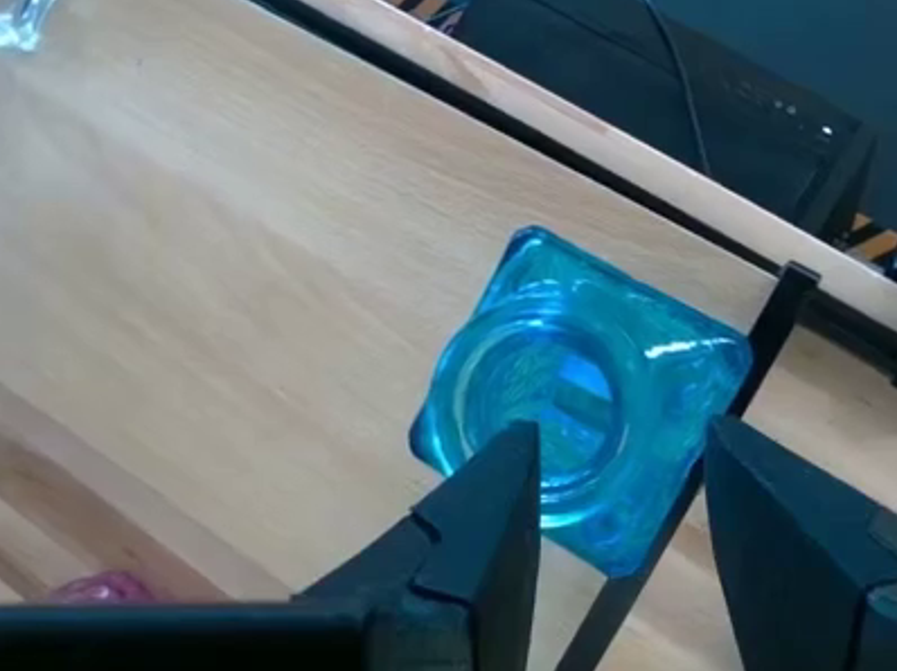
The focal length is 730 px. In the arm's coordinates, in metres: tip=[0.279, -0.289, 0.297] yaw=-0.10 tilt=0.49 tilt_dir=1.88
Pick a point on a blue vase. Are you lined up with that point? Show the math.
Blue vase: pixel (582, 338)
Going straight down, the gripper lands at: (679, 413)
Offset right in the image ≈ -0.016 m
Offset up in the image ≈ 0.020 m
Image right, in the arm's axes = (cos(yaw), sin(yaw)) = (cos(-0.10), sin(-0.10)) = (0.995, -0.100)
Image up, in the arm's axes = (-sin(yaw), cos(yaw)) = (0.100, 0.995)
Move = offset right × image right + offset up × image up = -0.016 × (0.995, -0.100) + 0.020 × (0.100, 0.995) = (-0.014, 0.022) m
New position = tip + move = (0.279, -0.289) + (-0.014, 0.022) = (0.265, -0.267) m
Length of the move = √((-0.014)² + 0.022²) = 0.026 m
Lined up (within 0.02 m)? 0.026 ≥ 0.02, so no
